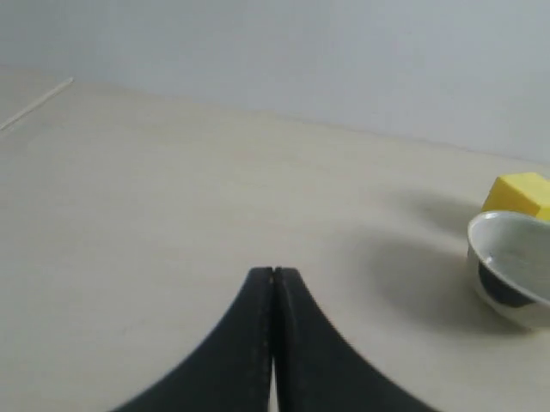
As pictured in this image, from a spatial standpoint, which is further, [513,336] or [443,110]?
[443,110]

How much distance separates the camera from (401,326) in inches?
13.88

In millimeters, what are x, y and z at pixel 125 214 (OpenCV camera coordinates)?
(-149, 27, 426)

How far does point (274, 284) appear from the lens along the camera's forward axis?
10.3cm

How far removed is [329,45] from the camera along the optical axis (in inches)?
23.83

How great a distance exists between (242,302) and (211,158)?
45.8cm

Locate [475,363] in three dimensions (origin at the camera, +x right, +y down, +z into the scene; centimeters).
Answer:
(15.7, 13.7, 33.2)

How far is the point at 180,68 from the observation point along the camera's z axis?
65.7cm

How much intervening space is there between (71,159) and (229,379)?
1.613 ft

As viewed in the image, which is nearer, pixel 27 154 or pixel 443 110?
pixel 27 154

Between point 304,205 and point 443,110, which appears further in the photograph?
point 443,110

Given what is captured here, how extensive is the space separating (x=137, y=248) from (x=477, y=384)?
0.979 ft

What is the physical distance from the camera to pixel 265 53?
0.63m

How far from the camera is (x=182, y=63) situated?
65.3 centimetres

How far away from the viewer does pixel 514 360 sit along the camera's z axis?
1.112 feet

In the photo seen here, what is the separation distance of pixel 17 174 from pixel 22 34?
32.7cm

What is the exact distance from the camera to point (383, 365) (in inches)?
12.56

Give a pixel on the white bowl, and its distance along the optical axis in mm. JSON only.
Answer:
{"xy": [513, 268], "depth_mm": 412}
